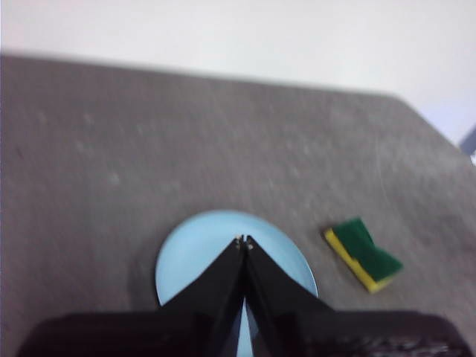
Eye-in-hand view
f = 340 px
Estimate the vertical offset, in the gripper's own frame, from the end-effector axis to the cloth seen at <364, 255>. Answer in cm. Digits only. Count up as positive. -20.7
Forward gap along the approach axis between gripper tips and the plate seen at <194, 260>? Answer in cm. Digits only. 25.6
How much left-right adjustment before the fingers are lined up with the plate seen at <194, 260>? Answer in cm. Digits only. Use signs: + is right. -6.3
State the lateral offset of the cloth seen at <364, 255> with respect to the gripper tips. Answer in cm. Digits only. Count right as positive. +17.7
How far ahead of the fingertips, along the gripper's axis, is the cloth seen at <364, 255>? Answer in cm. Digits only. 31.0
